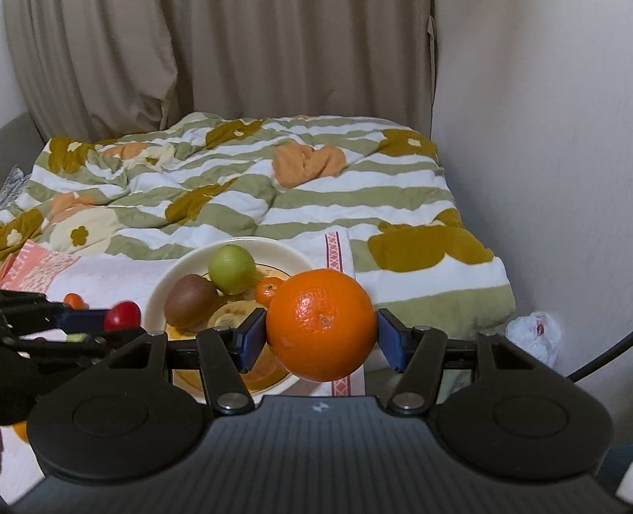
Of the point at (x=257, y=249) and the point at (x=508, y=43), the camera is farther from the point at (x=508, y=43).
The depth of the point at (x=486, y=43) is 60 cm.
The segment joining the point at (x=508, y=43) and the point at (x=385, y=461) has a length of 89 cm.
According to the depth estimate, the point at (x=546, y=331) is 50 cm from the camera.
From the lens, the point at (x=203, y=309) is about 28 cm away.
